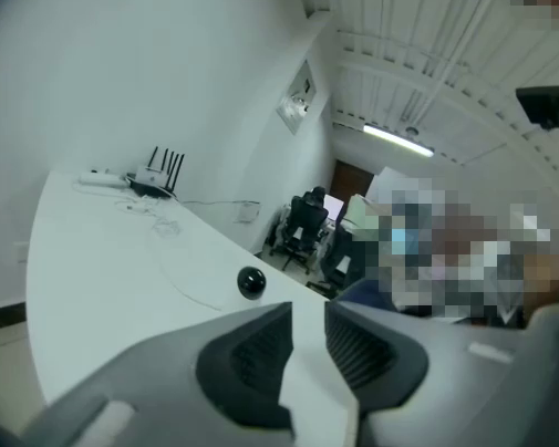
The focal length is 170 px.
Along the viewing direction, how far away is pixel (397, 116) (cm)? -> 202.5 centimetres.
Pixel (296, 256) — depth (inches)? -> 96.6 inches.
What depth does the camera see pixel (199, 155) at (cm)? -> 107.0 centimetres.
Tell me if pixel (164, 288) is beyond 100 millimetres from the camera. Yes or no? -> Yes.
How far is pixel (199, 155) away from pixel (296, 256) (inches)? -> 73.4 inches.
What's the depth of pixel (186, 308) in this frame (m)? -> 0.283 metres.
